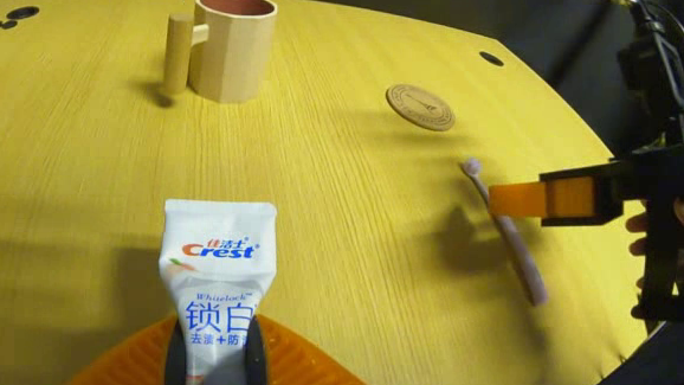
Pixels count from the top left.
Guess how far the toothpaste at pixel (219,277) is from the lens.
~5.0 inches.

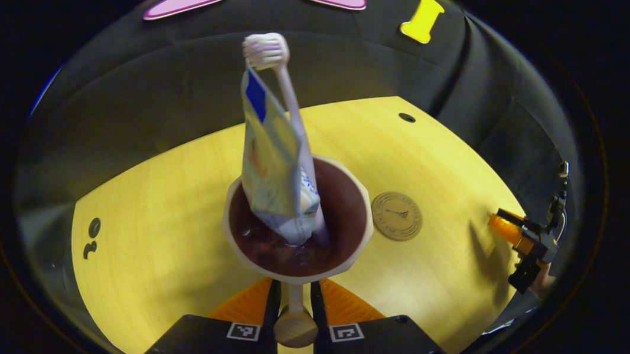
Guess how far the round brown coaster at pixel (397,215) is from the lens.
~10.5 inches.

